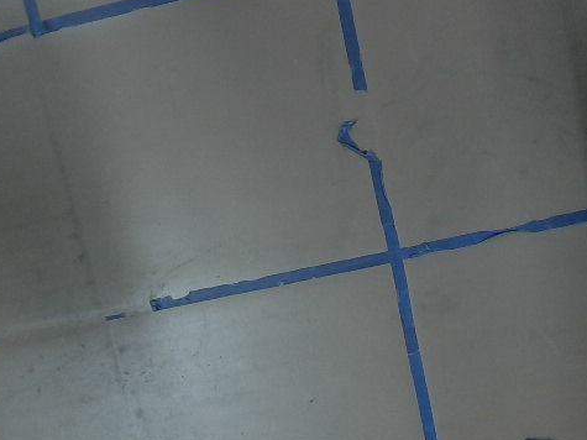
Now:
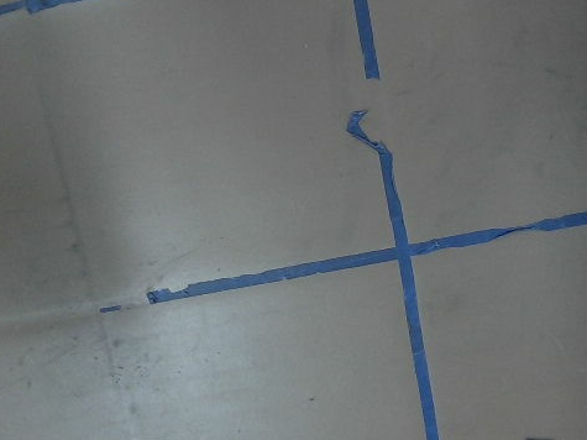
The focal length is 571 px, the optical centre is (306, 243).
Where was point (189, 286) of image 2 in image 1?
[190, 293]
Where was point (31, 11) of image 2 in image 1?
[35, 35]
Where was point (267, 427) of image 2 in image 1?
[268, 428]
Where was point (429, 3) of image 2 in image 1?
[413, 16]
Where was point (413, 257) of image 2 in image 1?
[405, 261]
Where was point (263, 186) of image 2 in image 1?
[259, 195]
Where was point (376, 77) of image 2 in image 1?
[363, 88]
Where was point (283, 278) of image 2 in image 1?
[280, 284]
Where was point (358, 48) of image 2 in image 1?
[347, 62]
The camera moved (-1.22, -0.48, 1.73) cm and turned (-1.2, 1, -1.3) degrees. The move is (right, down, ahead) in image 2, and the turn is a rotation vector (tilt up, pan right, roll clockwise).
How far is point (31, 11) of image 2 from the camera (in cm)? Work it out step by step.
Match in image 1: (35, 35)
Lens distortion: small
Without the rotation = (35, 35) rotated by (1.2, -1, 1.3) degrees = (25, 13)
Disparity in x = 25 - 31 = -6 px, too small to triangulate
Depth ~ 42.9 cm
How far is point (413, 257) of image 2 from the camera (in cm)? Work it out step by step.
Match in image 1: (405, 261)
Lens distortion: small
Without the rotation = (405, 261) rotated by (1.2, -1, 1.3) degrees = (394, 251)
Disparity in x = 394 - 413 = -19 px
Pixels from centre = 394 - 306 = 88 px
Depth = (focal length * move right - pixels from centre * move ahead) / disparity = (571 * (-1.22) - 88 * 1.73) / (-19) = (-696.62 - 152.24) / (-19) = -848.86 / (-19) = 44.7 cm
